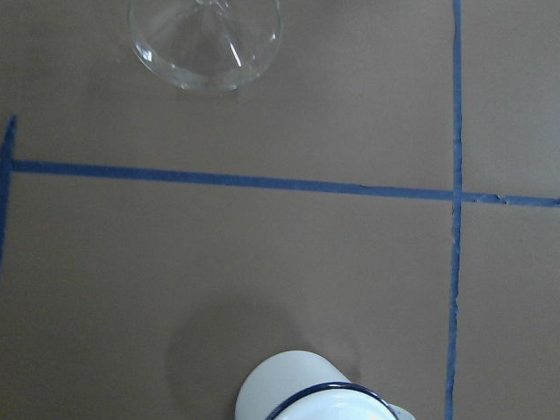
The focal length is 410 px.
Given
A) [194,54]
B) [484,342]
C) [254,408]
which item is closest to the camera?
[254,408]

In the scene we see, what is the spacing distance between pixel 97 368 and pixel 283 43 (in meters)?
0.301

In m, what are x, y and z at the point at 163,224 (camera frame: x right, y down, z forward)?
(-0.093, 0.012, 0.328)

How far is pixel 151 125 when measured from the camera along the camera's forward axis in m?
0.330

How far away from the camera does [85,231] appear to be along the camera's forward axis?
32.0 centimetres

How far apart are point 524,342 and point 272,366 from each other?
233 mm

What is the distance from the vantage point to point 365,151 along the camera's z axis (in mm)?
355

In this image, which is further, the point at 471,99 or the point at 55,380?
the point at 471,99

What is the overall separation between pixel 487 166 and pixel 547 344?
0.173 meters

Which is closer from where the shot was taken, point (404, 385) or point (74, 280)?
point (74, 280)

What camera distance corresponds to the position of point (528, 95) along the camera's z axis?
0.380 m

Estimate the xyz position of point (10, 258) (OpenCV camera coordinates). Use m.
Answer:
(-0.203, 0.037, 0.311)

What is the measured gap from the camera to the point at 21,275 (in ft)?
1.023

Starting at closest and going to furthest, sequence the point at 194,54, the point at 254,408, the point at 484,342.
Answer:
the point at 254,408 < the point at 194,54 < the point at 484,342

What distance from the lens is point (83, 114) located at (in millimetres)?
322

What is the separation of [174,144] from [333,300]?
18.3 centimetres

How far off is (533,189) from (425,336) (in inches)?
6.64

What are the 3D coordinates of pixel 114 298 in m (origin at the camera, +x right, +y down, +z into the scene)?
(-0.129, 0.069, 0.321)

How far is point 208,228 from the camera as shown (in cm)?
33.3

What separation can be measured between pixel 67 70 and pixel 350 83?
0.749 ft

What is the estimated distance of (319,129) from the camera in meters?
0.350

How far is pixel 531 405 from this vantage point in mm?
371

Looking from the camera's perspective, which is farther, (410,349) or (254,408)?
(410,349)
